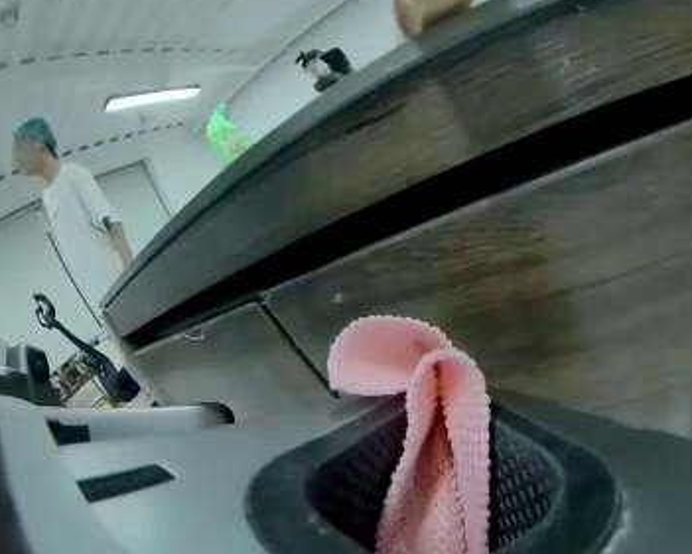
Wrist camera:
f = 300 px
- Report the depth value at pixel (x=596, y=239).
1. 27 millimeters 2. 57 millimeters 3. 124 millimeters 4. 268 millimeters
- 3
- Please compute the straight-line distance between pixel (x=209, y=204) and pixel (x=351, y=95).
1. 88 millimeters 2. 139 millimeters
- 2
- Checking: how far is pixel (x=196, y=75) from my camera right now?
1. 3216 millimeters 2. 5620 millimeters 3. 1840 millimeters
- 1
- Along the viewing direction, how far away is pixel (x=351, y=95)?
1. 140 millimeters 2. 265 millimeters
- 1
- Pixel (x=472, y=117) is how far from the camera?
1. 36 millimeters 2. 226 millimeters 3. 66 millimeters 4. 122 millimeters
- 4
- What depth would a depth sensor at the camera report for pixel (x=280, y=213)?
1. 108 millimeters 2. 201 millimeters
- 2
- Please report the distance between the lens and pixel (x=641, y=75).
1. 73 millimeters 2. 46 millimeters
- 1
